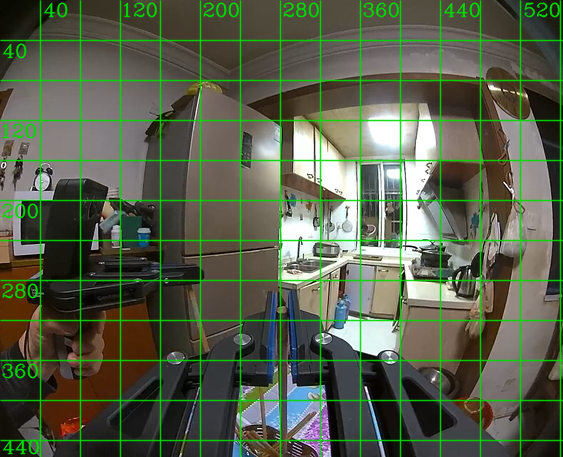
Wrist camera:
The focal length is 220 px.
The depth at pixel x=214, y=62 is 4ft.
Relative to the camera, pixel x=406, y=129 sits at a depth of 6ft.
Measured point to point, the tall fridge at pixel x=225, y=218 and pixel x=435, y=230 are 9ft apart.
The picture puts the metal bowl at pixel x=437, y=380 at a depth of 3ft.
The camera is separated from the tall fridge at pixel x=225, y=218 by 3ft.
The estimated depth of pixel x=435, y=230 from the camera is 8ft.
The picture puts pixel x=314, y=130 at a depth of 7ft.
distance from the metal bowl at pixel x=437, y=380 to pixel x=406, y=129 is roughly 8ft
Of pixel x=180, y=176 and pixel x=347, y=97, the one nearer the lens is pixel x=180, y=176.
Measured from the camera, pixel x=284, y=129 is 6ft away.
